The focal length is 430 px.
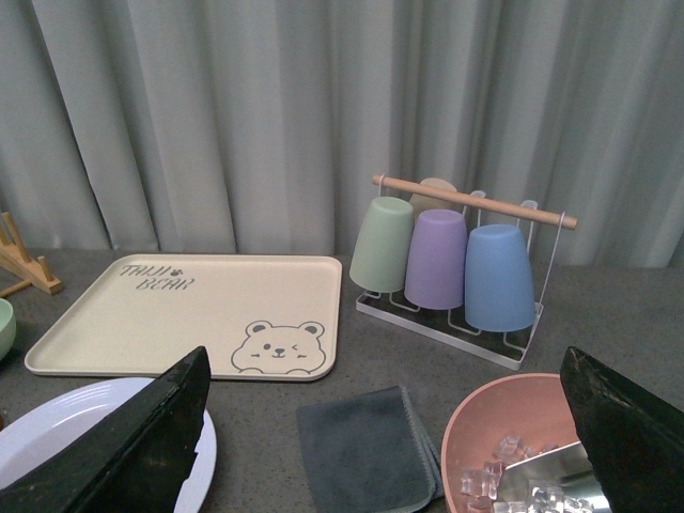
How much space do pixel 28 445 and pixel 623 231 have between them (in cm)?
86.5

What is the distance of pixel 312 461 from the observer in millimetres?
400

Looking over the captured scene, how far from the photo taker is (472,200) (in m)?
0.508

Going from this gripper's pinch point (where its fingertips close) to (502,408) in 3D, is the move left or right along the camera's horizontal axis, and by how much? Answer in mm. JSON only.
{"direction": "right", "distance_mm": 132}

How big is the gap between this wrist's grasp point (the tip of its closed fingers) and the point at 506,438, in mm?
338

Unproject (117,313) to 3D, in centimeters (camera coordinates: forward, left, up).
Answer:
(61.0, 32.5, -7.5)

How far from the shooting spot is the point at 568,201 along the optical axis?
702mm

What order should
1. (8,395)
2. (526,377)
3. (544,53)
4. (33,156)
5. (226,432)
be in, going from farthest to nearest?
(33,156) > (544,53) > (8,395) > (226,432) > (526,377)

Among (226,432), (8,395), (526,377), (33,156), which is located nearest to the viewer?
(526,377)

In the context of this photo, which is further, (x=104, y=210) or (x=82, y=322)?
(x=104, y=210)

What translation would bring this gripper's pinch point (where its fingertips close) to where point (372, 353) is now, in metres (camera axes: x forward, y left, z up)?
(0.436, -0.030, -0.093)

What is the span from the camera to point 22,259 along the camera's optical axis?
0.664 metres

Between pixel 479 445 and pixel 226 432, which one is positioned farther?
pixel 226 432

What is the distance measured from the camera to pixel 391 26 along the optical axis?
56.4 cm

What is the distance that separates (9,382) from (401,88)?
2.081 feet

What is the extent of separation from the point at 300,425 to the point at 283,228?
373 mm

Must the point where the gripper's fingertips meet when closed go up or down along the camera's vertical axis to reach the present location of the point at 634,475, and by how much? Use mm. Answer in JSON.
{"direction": "down", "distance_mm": 17}

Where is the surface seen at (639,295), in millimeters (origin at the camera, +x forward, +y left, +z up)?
(643, -454, -52)

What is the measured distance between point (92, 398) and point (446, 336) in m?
0.410

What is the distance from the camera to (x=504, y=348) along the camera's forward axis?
0.528 metres

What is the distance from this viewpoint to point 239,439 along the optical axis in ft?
1.402

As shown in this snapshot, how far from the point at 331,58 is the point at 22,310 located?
584mm

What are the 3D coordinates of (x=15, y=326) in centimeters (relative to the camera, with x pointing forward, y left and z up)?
(53.9, 41.8, -8.3)

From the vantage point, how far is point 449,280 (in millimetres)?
498

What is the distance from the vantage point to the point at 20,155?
67.6cm

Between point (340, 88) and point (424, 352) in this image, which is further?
point (340, 88)

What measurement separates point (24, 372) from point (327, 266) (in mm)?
436
